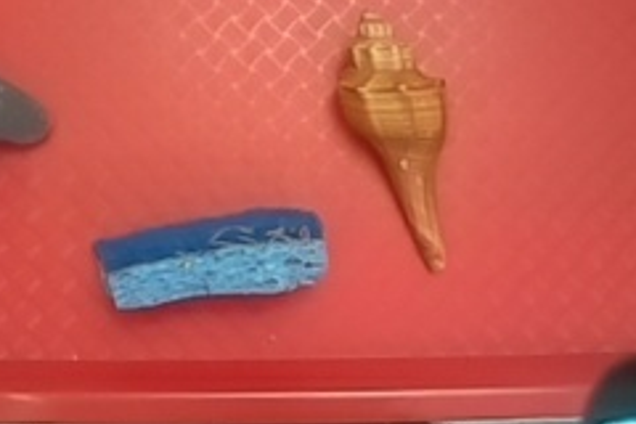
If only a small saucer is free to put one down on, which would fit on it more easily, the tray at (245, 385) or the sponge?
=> the sponge
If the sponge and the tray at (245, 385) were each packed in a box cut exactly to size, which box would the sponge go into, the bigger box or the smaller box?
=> the smaller box
